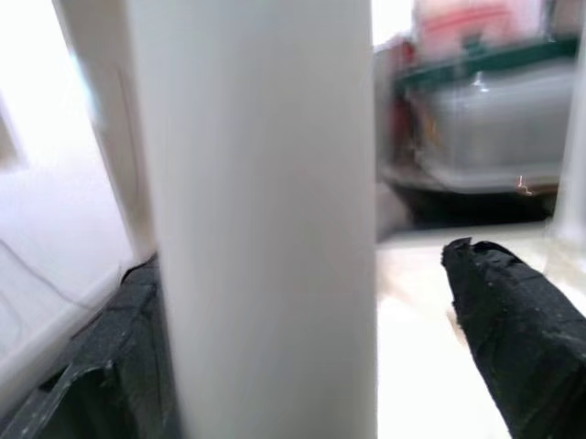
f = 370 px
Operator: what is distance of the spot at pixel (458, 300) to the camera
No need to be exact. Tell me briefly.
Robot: Roughly 89 mm from the viewpoint.
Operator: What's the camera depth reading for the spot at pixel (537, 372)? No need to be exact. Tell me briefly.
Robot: 62 mm from the camera.
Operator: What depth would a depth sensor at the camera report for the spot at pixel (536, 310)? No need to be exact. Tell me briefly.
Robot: 65 mm, roughly.
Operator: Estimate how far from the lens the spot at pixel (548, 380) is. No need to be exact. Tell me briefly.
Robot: The depth is 59 mm.
